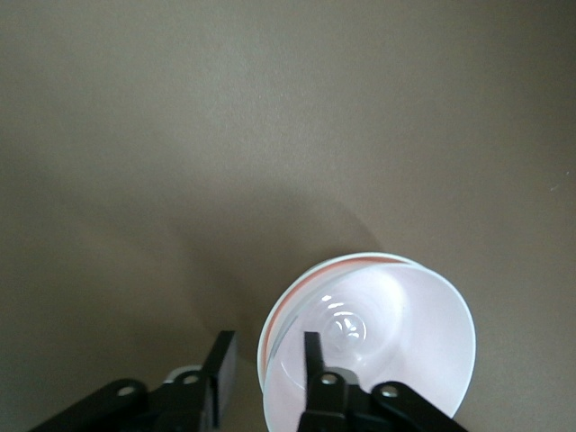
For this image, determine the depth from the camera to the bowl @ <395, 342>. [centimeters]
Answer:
approx. 22.6 cm
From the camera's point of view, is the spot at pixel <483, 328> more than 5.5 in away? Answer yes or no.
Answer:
yes
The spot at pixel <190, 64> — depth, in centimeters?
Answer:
approx. 20.8 cm
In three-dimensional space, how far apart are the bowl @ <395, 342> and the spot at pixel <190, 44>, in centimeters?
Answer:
approx. 22.5 cm
